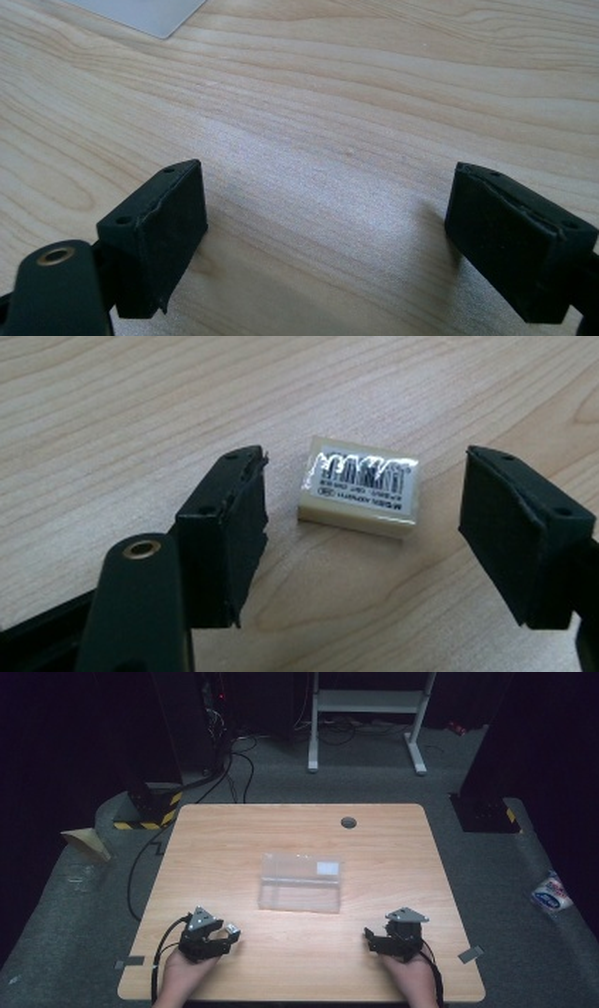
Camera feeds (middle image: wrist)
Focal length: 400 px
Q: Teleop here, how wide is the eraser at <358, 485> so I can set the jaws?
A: About 3.2 cm
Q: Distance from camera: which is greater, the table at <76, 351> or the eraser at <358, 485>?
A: The table
